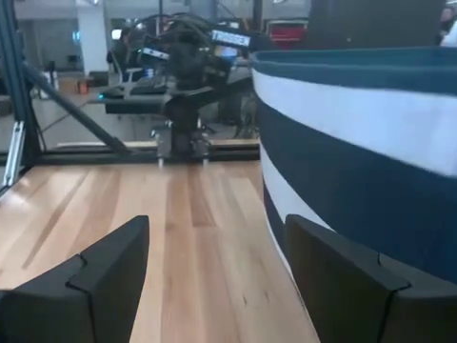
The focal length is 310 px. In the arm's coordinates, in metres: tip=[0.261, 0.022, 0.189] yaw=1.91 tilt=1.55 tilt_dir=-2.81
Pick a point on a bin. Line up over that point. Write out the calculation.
Bin: pixel (358, 157)
Going straight down, the gripper lands: below the picture
Offset right in the picture ≈ 0.082 m
Offset up in the picture ≈ 0.064 m
Picture right, in the arm's axes = (cos(yaw), sin(yaw)) = (cos(1.91), sin(1.91)) = (-0.333, 0.943)
Picture up, in the arm's axes = (-sin(yaw), cos(yaw)) = (-0.943, -0.333)
Move = offset right × picture right + offset up × picture up = 0.082 × (-0.333, 0.943) + 0.064 × (-0.943, -0.333) = (-0.088, 0.056) m
New position = tip + move = (0.261, 0.022) + (-0.088, 0.056) = (0.173, 0.078) m
Distance to move = √((-0.088)² + 0.056²) = 0.104 m
Already lined up (within 0.02 m)? 0.104 ≥ 0.02, so no
